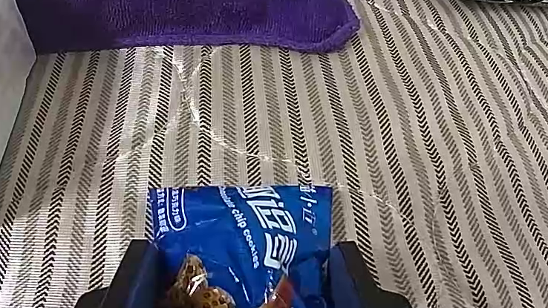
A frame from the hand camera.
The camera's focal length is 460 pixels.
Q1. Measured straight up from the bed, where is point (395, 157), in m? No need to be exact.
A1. 0.00 meters.

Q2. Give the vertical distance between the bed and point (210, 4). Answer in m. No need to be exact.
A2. 0.02 meters.

